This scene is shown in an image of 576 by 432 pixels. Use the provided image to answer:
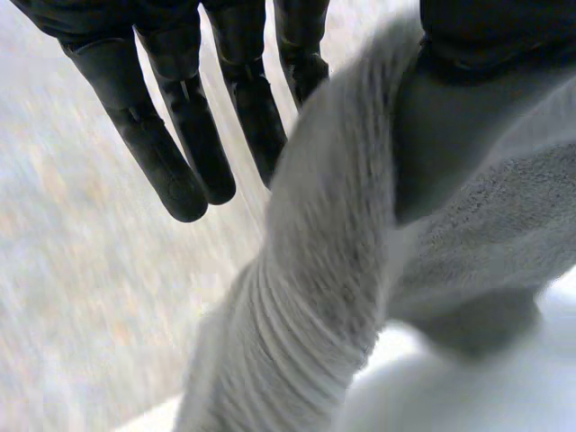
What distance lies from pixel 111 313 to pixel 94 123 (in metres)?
0.333

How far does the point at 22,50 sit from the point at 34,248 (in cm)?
33.0

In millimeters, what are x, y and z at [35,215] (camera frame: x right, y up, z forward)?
(-424, 6, 587)

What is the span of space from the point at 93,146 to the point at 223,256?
0.985 ft

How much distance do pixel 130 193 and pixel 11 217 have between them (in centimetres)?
18.8

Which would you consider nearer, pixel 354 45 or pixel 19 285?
pixel 19 285

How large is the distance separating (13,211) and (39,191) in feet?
0.168

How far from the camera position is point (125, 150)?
627mm

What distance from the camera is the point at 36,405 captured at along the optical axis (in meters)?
0.581

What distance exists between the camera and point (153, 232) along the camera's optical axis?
0.636 meters

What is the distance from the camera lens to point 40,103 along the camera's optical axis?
589 millimetres

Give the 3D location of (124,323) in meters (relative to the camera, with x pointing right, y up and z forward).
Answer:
(-0.290, -0.185, 0.621)

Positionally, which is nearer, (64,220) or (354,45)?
(64,220)

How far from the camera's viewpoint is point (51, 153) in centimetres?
59.3

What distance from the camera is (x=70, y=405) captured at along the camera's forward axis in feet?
1.950

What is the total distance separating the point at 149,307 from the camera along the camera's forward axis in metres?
0.632

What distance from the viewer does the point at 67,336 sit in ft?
1.957

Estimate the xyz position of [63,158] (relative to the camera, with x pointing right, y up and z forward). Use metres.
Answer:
(-0.385, 0.103, 0.598)

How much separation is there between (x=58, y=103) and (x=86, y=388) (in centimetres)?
49.1

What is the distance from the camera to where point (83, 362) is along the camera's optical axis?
602 millimetres
